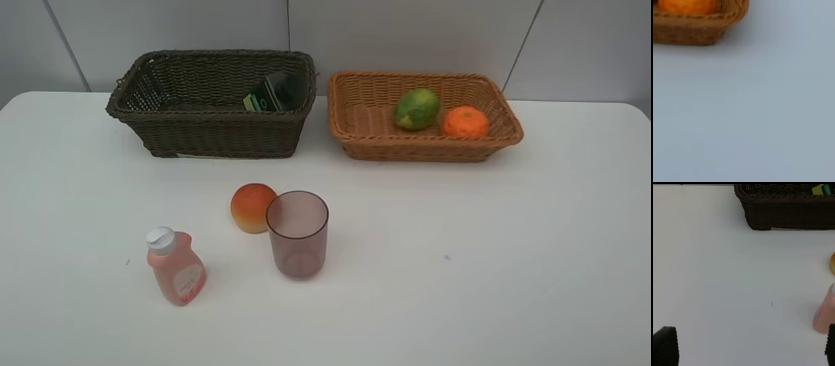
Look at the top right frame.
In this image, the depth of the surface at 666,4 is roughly 20.5 in.
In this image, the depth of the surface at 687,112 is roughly 18.9 in.
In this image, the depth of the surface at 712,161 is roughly 17.2 in.
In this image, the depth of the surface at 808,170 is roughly 17.4 in.
